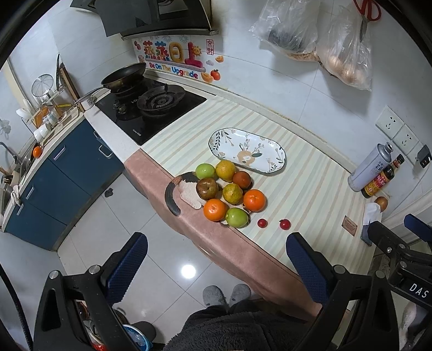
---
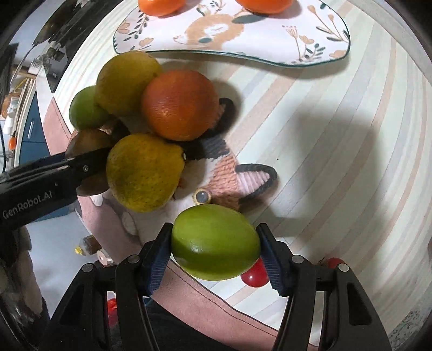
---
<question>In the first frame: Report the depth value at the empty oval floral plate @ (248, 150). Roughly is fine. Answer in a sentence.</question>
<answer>The depth is 59 centimeters.</answer>
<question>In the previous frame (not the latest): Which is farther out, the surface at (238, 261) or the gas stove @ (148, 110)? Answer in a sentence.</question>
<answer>The gas stove @ (148, 110) is the farther one.</answer>
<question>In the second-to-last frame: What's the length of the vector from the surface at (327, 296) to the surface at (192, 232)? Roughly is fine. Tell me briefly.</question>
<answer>~44 centimeters</answer>
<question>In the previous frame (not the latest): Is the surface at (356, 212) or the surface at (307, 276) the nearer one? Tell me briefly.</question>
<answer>The surface at (307, 276), by the look of it.</answer>
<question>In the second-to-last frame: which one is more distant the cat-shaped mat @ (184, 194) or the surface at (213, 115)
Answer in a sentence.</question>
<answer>The surface at (213, 115) sits farther back.</answer>
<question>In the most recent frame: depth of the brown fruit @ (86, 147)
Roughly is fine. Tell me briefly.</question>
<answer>Around 11 centimeters.</answer>
